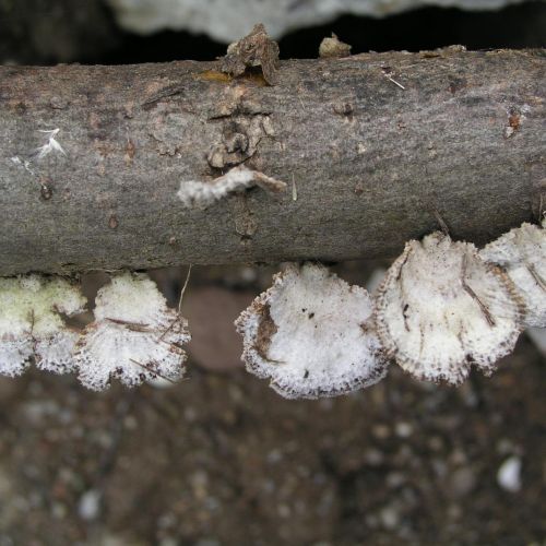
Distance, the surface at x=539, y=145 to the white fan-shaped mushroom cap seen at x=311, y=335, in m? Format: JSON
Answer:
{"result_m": 0.041}
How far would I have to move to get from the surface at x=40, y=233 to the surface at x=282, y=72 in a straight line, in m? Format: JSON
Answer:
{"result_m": 0.038}
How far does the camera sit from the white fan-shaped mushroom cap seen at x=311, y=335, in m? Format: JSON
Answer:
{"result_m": 0.147}
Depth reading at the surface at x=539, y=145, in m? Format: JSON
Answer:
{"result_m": 0.134}
